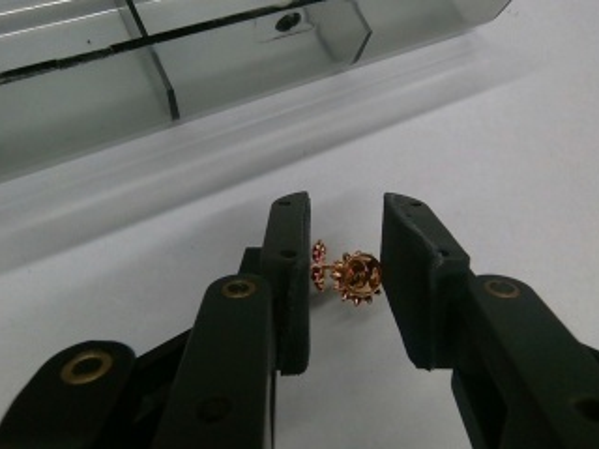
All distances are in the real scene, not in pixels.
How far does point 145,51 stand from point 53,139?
0.037 metres

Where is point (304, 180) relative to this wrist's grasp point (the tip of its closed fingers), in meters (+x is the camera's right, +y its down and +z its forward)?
(-0.014, -0.016, 0.017)

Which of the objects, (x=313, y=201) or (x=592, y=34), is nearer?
(x=313, y=201)

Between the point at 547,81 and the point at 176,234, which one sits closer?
the point at 176,234

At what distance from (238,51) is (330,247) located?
60mm

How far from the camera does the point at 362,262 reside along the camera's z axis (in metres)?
0.100

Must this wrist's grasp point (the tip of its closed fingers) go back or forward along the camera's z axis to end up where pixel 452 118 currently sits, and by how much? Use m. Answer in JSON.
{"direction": "forward", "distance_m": 0.032}

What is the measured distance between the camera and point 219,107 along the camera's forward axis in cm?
12.1

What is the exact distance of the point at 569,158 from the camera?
0.486 feet

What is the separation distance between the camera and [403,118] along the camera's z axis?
0.140 m

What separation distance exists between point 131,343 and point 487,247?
11.2 cm

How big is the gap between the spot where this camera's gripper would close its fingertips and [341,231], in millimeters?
15

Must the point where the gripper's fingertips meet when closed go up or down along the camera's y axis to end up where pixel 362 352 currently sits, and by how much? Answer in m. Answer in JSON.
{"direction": "down", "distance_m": 0.035}

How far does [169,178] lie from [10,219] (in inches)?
1.66

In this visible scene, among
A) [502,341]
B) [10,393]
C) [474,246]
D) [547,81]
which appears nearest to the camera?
[502,341]

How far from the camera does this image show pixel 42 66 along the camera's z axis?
76 mm

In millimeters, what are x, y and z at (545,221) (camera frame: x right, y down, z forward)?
(87, -1, 139)

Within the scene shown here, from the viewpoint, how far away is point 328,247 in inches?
4.62

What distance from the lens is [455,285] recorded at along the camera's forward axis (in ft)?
0.249

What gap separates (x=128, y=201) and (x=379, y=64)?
0.315 feet

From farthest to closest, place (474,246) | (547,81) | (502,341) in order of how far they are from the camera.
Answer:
(547,81), (474,246), (502,341)

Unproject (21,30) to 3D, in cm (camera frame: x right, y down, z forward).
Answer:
(-8.3, -5.8, 12.4)

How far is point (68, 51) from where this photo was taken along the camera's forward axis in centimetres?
12.5

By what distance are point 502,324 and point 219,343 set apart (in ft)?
0.143

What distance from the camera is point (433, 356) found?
79 millimetres

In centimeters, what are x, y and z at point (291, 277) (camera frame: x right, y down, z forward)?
(-0.2, 1.0, 7.8)

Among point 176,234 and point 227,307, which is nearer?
point 227,307
